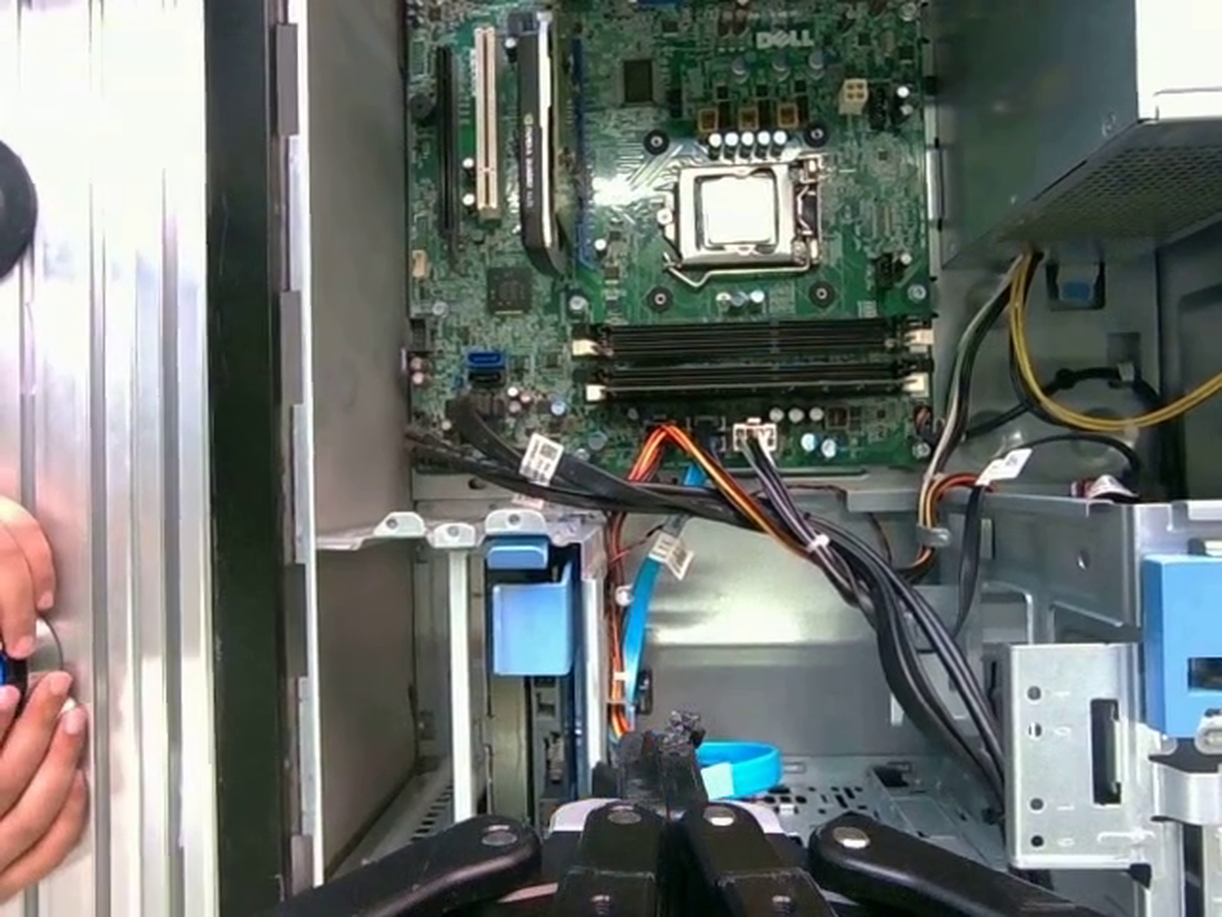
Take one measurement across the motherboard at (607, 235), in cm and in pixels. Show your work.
Actual span ~ 24.3 cm
Opposite edges: (409, 235), (925, 235)
Span in pixels = 925 - 409 = 516 px
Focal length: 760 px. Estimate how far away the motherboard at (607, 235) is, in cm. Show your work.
Depth = focal length * actual span / span in pixels = 760 * 24.3 / 516 = 35.8 cm
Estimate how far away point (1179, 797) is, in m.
0.197
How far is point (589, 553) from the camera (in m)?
0.246
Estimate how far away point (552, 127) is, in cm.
29.2
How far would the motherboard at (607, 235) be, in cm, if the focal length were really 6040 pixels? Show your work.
Depth = focal length * actual span / span in pixels = 6040 * 24.3 / 516 = 284.4 cm
